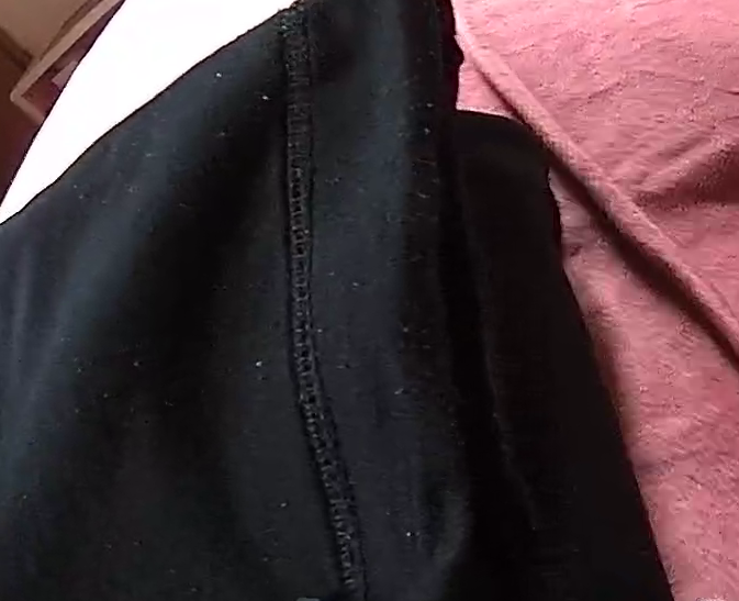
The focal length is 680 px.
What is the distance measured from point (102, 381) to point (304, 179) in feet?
0.22

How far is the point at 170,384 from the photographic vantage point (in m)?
0.15

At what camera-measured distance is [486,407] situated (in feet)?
0.39

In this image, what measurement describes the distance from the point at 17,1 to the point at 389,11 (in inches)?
79.04

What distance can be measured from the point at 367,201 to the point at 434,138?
0.064 feet

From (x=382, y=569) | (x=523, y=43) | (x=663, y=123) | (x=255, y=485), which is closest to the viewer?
(x=382, y=569)

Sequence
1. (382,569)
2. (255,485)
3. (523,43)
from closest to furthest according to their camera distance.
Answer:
(382,569) → (255,485) → (523,43)

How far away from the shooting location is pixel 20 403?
16.8cm

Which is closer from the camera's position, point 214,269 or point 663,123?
point 214,269

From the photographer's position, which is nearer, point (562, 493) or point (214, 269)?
point (562, 493)

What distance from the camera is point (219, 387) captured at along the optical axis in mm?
141

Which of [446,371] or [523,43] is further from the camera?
[523,43]

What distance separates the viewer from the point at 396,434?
11.4cm

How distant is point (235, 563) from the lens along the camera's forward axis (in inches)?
5.10

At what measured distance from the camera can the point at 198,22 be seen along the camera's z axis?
541 millimetres

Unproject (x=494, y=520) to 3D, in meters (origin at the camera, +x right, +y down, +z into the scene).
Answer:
(0.021, 0.038, 0.110)

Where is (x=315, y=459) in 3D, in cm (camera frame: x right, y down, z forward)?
(-1.0, 2.9, 12.1)

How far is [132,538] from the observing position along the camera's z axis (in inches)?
5.62

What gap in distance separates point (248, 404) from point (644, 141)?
0.420 ft

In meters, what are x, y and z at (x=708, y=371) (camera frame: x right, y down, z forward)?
(0.075, 0.014, 0.137)

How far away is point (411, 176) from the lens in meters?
0.13

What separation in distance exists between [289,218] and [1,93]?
7.186 feet

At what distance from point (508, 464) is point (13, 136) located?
7.456 feet
